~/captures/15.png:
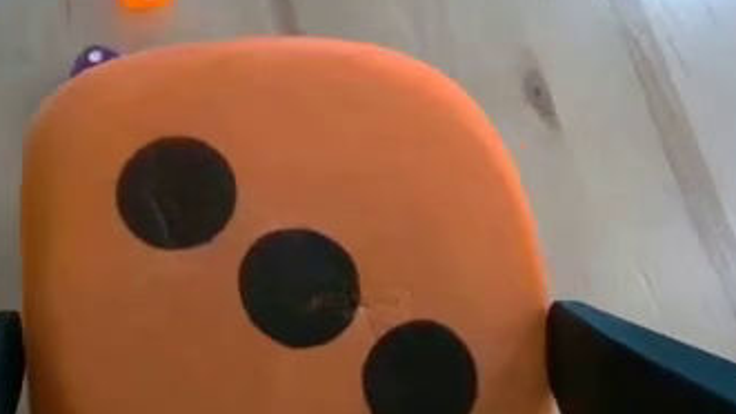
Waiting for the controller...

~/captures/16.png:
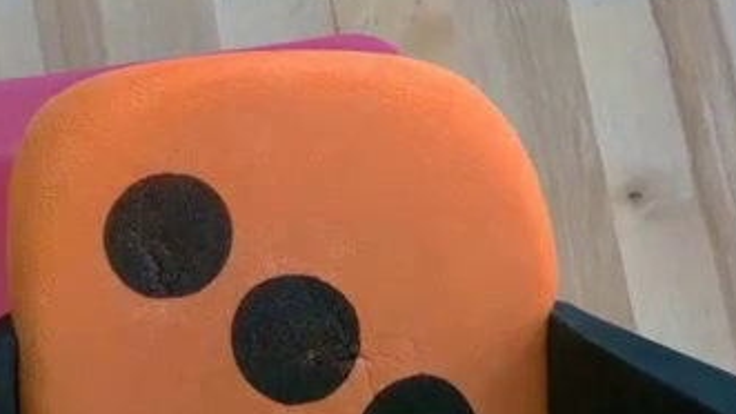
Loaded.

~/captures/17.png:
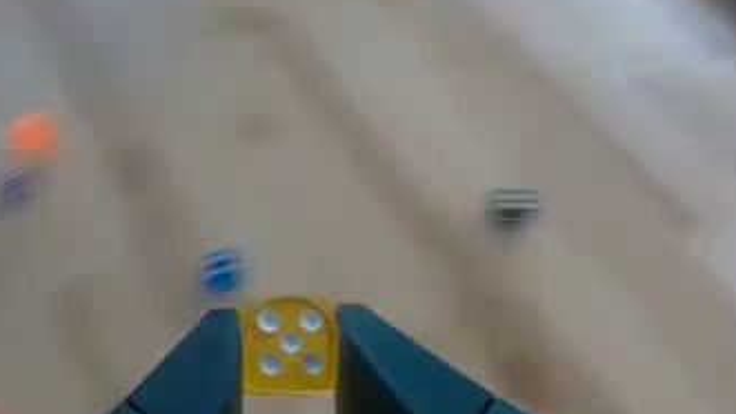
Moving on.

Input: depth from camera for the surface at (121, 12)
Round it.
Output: 42 cm
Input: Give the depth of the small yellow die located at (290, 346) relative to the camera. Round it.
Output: 10 cm
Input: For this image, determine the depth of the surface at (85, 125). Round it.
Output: 37 cm
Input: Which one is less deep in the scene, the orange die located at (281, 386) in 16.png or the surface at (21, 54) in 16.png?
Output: the orange die located at (281, 386) in 16.png
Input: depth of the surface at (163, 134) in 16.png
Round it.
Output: 9 cm
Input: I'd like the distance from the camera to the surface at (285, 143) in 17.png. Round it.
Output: 37 cm
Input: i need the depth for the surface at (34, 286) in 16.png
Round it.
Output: 9 cm
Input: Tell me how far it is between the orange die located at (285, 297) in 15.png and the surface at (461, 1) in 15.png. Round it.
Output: 15 cm
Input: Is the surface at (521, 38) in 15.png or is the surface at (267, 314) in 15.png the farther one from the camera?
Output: the surface at (521, 38) in 15.png
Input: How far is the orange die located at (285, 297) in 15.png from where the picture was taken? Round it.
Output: 10 cm
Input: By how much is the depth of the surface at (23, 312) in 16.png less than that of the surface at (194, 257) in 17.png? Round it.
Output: 24 cm
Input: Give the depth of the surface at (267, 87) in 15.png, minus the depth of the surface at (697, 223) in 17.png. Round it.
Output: -25 cm
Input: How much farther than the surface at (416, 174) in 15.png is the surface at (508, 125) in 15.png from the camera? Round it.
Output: 11 cm
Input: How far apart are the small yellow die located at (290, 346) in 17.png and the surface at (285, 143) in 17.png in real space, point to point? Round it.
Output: 27 cm
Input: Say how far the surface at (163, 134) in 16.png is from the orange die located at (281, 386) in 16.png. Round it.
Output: 4 cm
